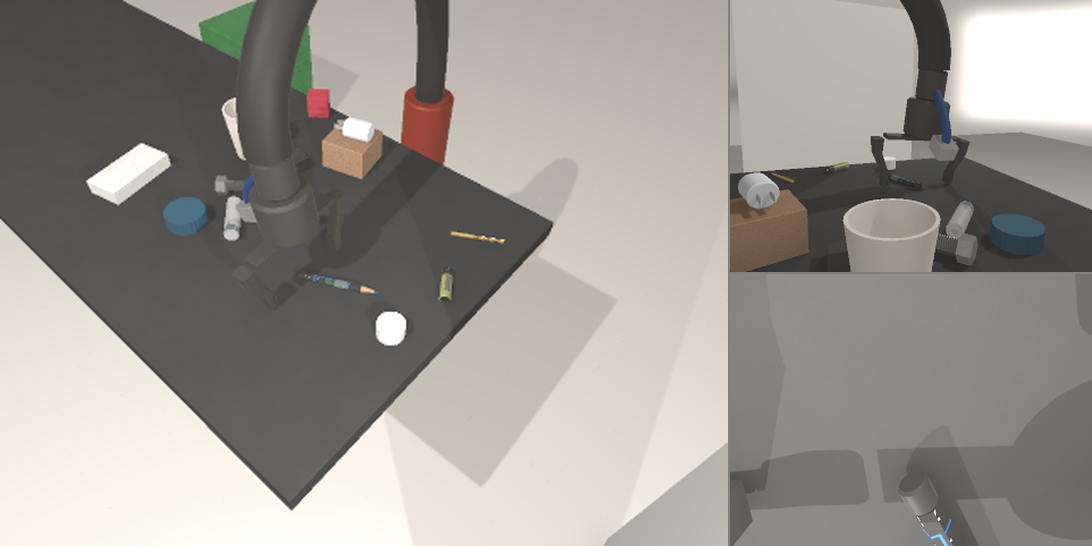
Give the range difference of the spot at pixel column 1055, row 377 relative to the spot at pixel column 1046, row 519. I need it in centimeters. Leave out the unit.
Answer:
-2.7
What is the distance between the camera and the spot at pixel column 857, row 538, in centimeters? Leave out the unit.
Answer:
10.6
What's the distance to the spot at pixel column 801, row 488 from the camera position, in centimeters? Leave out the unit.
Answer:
9.4
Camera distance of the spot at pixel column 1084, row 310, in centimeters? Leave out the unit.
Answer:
7.0
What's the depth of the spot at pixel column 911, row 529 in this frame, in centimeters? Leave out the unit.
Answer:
10.5
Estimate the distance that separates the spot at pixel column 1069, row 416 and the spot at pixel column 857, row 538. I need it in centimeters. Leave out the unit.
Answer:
8.6
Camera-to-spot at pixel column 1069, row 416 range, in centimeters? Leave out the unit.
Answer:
8.4
